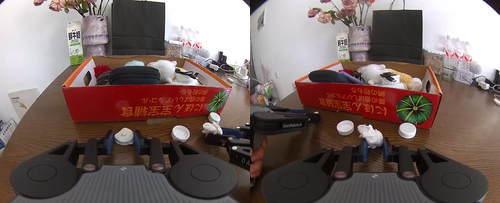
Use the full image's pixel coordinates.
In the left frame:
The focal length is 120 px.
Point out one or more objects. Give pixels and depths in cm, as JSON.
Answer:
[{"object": "stub", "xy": [124, 138], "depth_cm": 15.1}]

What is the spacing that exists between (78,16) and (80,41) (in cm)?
18.0

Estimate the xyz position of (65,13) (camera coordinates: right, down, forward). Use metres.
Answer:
(-0.333, -0.516, 0.444)

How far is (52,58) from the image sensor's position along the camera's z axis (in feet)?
1.927

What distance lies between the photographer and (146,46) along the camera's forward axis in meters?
0.507

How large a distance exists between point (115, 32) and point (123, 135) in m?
0.488

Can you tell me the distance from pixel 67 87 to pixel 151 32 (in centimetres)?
49.4

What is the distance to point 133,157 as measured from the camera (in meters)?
0.144

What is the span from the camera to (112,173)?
2.10 inches

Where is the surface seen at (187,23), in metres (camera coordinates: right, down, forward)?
(0.397, -0.506, 0.514)

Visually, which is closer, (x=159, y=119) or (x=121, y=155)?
(x=121, y=155)

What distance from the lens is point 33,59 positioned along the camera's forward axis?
1.843 ft

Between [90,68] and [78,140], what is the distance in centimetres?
20.2

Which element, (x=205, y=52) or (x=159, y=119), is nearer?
(x=159, y=119)

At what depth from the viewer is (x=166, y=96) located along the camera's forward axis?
6.61 inches

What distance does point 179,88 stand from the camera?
0.525ft

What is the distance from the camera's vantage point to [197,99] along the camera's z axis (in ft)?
0.576

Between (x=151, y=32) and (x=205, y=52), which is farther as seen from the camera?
(x=205, y=52)
